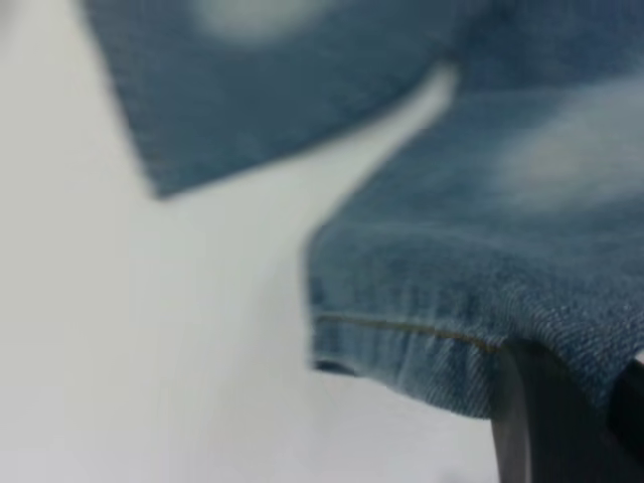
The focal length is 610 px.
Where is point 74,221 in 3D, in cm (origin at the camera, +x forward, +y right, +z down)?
(40.4, -16.5, -1.8)

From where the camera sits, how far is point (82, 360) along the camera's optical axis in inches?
15.27

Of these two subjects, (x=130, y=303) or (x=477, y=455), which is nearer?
(x=477, y=455)

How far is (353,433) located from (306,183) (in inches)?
5.53

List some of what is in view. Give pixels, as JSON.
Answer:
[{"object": "stitched leg hem", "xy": [404, 336]}]

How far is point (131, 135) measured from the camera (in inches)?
15.38

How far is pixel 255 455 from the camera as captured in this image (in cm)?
34.4

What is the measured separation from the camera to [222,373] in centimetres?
35.7

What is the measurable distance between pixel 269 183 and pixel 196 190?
0.151 feet

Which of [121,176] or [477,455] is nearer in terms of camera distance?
[477,455]

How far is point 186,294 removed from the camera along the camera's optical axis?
371 millimetres

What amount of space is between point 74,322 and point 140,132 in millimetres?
127

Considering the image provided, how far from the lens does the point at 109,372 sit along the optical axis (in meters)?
0.381

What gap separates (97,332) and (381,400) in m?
0.185

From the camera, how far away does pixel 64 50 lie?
427 millimetres

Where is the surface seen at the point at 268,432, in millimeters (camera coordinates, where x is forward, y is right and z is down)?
(344, -34, 102)

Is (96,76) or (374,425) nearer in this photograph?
(374,425)

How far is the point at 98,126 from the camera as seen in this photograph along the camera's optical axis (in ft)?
1.342
